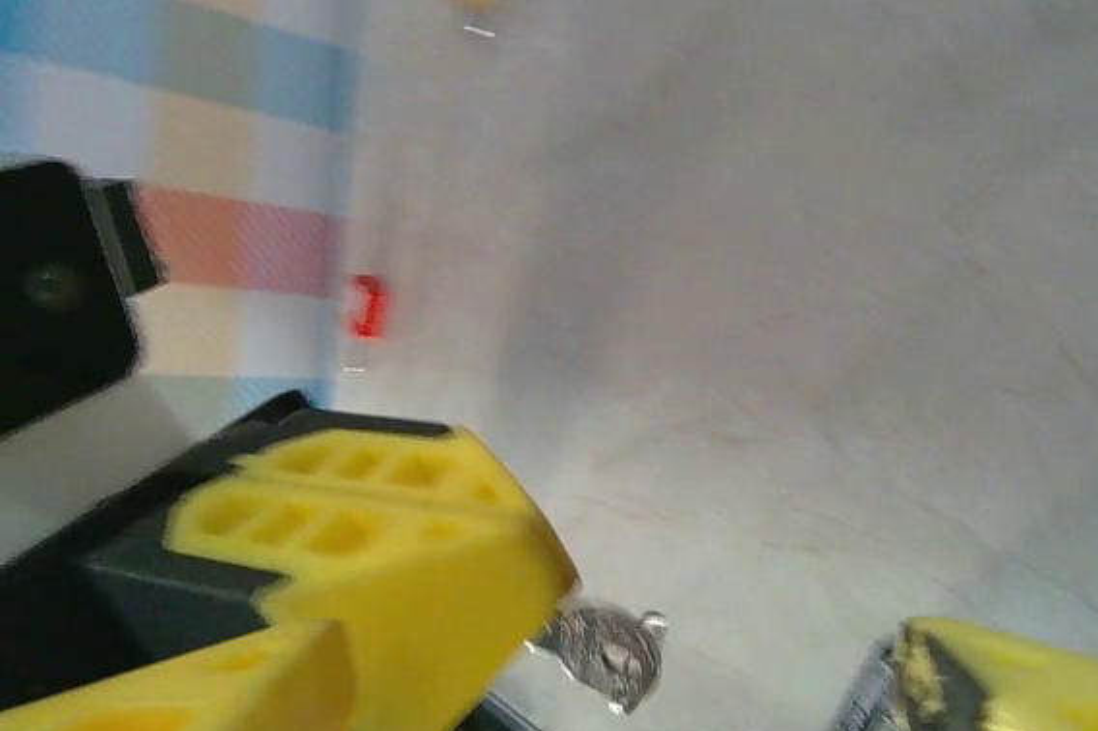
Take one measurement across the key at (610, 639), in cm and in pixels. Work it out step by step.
Real size ≈ 1.5 cm
Edges: (579, 682), (630, 613)
Size in the image = √((630 − 579)² + (682 − 613)²) = 86 px
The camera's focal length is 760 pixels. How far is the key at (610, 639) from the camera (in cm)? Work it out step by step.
Depth = focal length × real size ÷ size in the image = 760 × 1.5 ÷ 86 = 13.3 cm
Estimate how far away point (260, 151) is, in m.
0.749
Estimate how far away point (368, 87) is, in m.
0.713
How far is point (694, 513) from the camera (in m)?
0.377
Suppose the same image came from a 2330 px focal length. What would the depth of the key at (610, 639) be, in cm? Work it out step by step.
Depth = focal length × real size ÷ size in the image = 2330 × 1.5 ÷ 86 = 40.6 cm
